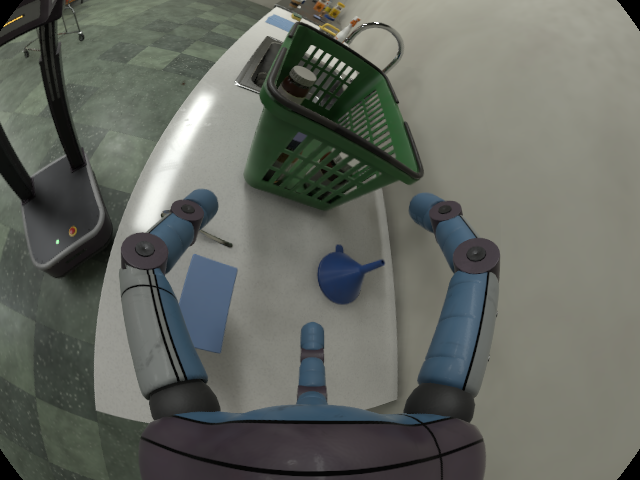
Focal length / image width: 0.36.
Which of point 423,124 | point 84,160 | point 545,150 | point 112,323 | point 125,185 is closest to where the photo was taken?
point 112,323

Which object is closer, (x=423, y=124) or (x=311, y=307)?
(x=311, y=307)

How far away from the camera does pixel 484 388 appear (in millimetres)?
295

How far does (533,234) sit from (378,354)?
1.363ft

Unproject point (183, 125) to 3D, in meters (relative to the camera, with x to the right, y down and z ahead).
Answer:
(-0.297, -0.249, 0.397)

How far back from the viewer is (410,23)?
705mm

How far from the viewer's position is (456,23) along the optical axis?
47.2cm

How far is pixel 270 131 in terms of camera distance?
11.46 inches

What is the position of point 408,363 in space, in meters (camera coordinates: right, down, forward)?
(0.211, 0.295, 0.468)

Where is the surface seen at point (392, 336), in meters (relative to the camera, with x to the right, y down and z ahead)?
(0.178, 0.237, 0.513)

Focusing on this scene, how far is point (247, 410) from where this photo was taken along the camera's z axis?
289mm

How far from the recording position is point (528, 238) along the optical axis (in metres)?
0.304

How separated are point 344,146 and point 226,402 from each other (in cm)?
42.2

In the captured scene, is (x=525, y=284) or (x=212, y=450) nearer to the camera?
(x=212, y=450)

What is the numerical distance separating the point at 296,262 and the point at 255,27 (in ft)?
3.644

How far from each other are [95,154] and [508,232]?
1979 millimetres

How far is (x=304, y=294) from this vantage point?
42.8 cm

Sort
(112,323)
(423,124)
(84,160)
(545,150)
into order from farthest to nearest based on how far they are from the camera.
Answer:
(84,160)
(423,124)
(545,150)
(112,323)

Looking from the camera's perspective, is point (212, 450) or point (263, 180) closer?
point (212, 450)

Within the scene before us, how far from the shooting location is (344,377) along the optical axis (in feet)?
1.331

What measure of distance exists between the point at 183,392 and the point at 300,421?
0.033m

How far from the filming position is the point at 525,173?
1.047 ft

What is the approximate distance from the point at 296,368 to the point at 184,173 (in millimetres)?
414
